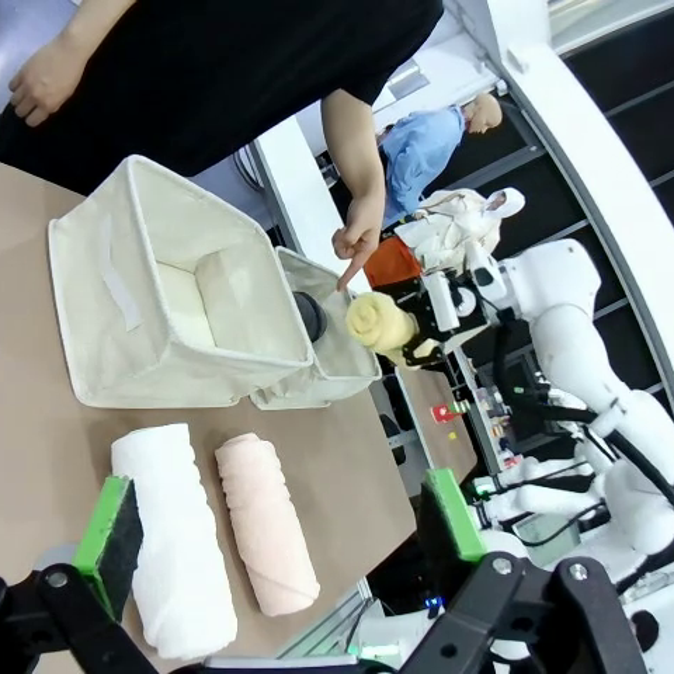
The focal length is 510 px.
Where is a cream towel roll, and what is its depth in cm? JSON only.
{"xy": [271, 546], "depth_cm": 53.7}
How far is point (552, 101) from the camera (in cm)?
328.8
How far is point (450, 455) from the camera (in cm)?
212.4
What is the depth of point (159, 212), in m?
0.567
